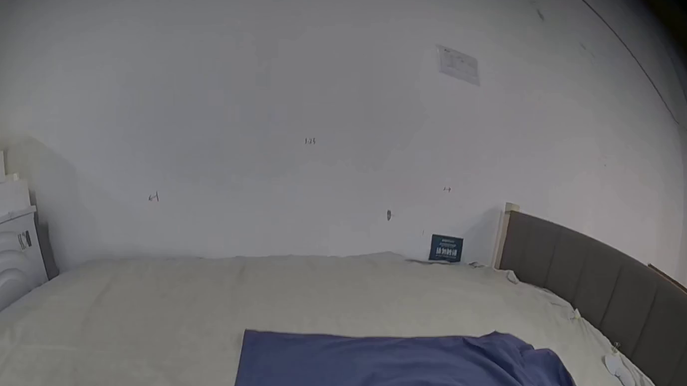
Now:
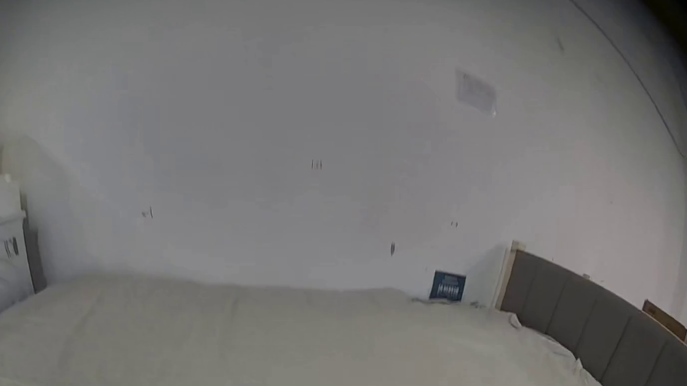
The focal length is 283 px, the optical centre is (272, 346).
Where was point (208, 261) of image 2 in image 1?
[214, 237]
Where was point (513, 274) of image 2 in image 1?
[509, 234]
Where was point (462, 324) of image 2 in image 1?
[460, 279]
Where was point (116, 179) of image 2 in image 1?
[121, 168]
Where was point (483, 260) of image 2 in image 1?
[478, 223]
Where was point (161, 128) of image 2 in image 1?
[160, 117]
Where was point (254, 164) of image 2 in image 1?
[251, 144]
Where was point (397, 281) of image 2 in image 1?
[395, 245]
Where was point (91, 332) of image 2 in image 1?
[109, 302]
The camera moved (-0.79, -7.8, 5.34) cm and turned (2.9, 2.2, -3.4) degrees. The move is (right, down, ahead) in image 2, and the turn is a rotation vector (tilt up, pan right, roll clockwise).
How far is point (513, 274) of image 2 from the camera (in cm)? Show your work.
In image 1: (509, 234)
Lens distortion: too large to triangulate
Estimated depth ~ 91.5 cm
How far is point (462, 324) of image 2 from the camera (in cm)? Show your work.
In image 1: (460, 279)
Lens distortion: too large to triangulate
Estimated depth ~ 81.6 cm
